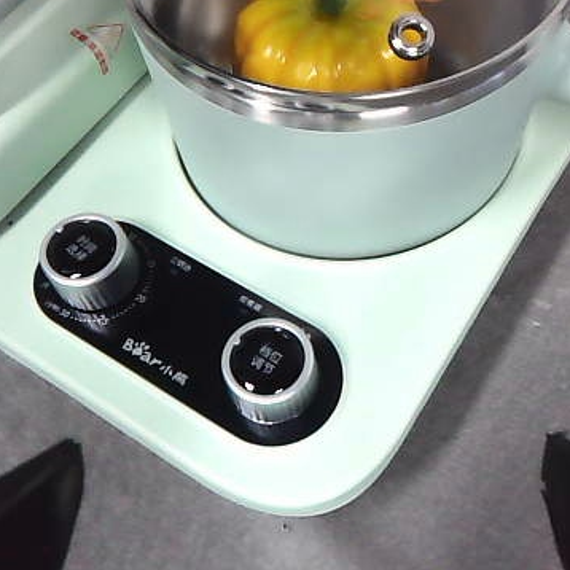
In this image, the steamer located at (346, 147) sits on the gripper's right.
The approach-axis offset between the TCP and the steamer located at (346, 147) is 124 millimeters.
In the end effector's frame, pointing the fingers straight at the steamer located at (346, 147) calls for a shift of 11 millimeters to the right and 32 millimeters up.
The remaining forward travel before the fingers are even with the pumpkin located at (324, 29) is 186 millimeters.
